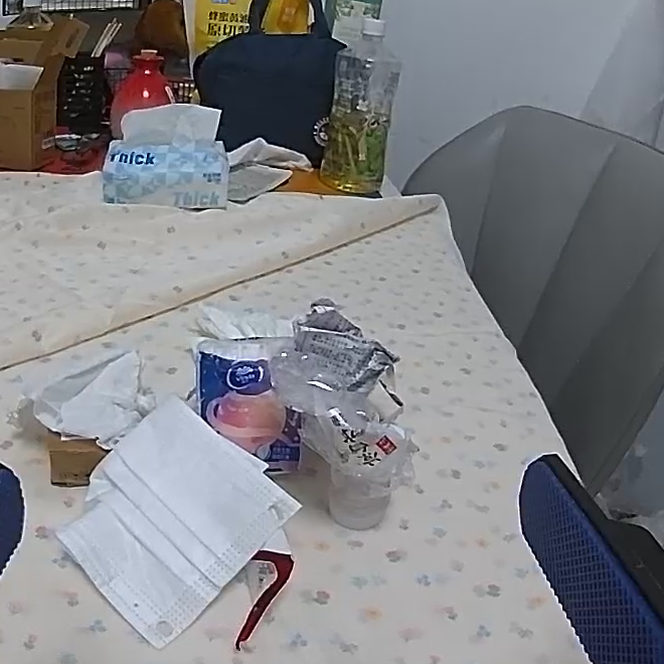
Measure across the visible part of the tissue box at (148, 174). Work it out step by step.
True span: about 13.5 cm
Endpoints: (102, 174), (227, 174)
Span in pixels = 227 - 102 = 125 px
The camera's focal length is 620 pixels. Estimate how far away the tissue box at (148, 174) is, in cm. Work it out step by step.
Distance = focal length * true span / span in pixels = 620 * 13.5 / 125 = 67.0 cm
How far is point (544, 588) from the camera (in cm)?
27.3
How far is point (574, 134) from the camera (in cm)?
78.0
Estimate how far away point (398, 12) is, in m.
1.102
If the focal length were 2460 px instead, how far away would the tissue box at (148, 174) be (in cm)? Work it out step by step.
Distance = focal length * true span / span in pixels = 2460 * 13.5 / 125 = 265.7 cm
